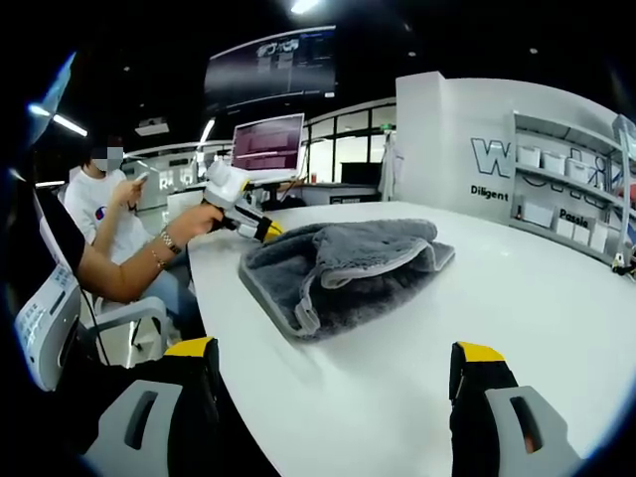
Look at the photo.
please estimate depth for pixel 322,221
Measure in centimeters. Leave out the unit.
60.3
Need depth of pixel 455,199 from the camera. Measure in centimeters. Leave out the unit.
230.8
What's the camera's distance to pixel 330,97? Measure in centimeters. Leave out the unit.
59.9
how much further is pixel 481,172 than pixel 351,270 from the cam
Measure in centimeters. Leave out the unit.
179.6
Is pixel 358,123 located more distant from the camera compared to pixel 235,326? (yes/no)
Yes.
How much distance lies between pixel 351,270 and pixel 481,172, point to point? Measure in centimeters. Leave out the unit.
275.7
